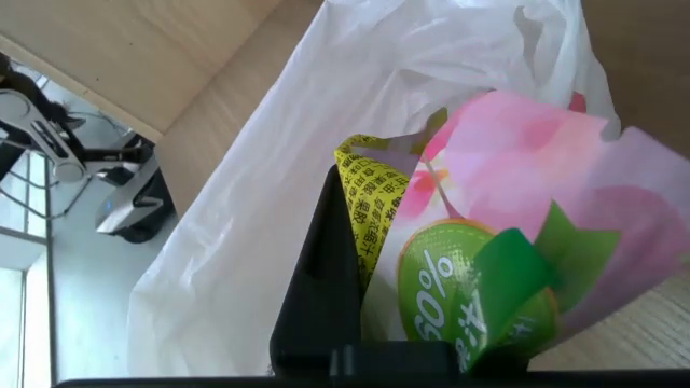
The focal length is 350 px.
Tell me the distance between the camera and the spot at pixel x=30, y=241. Use metres. No need to be exact.
=> Approximately 2.1m
Is the spot at pixel x=64, y=216 at less than 1m from the camera? Answer yes or no.
=> No
Nearer to camera: the spot at pixel x=42, y=331, or the bag near x=270, y=216?
=> The bag near x=270, y=216
Find the distance between the spot at pixel x=19, y=115 and the bag near x=270, y=216. Use metres. No need to be exact.
=> Approximately 1.5m
What's the camera's distance to the spot at pixel x=19, y=115? Use metres. No need to be exact.
=> Approximately 1.2m
What is the depth value of the spot at pixel x=76, y=155? Use metres. No need to be exact.
=> Approximately 1.4m
Work out how far the spot at pixel x=38, y=53 is from the camera's viewpoint. Use metres. No need to be exact.
=> Approximately 0.4m
